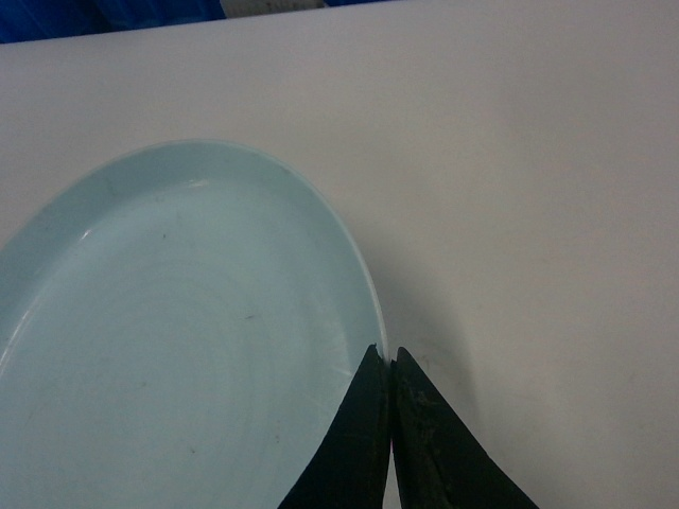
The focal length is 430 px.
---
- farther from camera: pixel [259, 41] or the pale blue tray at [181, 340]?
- pixel [259, 41]
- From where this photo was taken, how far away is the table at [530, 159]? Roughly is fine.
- 21 centimetres
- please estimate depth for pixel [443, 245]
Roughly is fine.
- 19 centimetres
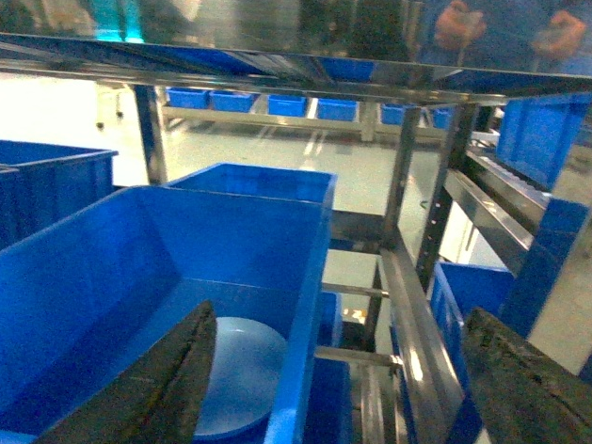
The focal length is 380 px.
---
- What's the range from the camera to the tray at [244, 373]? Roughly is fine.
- 46 centimetres
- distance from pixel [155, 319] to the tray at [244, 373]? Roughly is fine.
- 18 centimetres
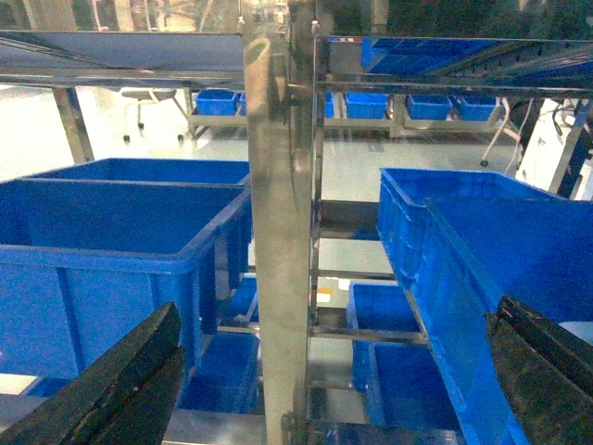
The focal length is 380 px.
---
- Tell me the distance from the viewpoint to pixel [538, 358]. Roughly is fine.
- 8 centimetres
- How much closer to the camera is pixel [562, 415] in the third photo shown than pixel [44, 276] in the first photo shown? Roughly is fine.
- 10 centimetres
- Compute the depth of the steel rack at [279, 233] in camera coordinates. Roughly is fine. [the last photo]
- 24 centimetres
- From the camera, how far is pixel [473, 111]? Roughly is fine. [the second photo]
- 81 centimetres
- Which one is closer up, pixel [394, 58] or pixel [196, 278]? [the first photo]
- pixel [196, 278]
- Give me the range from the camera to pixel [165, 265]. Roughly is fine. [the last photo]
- 36 centimetres
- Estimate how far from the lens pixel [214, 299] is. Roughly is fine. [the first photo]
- 15 centimetres
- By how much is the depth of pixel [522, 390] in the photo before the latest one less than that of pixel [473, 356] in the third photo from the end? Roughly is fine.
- 9 centimetres
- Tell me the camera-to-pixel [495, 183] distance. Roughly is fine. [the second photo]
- 69 centimetres
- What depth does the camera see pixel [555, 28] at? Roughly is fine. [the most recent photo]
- 18 centimetres
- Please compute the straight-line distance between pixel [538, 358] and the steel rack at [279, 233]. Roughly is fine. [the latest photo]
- 17 centimetres
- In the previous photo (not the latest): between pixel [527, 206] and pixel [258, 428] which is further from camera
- pixel [527, 206]
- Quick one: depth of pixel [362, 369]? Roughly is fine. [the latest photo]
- 96 centimetres
